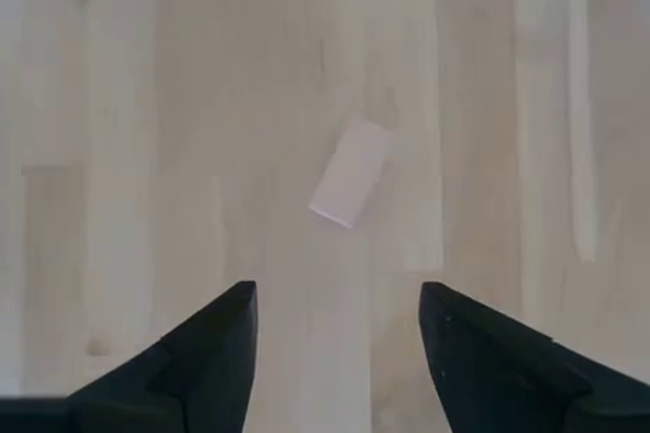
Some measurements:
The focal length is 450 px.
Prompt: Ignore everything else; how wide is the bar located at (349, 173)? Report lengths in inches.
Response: roughly 1.3 in

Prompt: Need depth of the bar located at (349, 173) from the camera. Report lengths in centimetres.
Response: Approximately 29.3 cm.

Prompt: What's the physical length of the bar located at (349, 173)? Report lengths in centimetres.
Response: 6.9 cm or so.

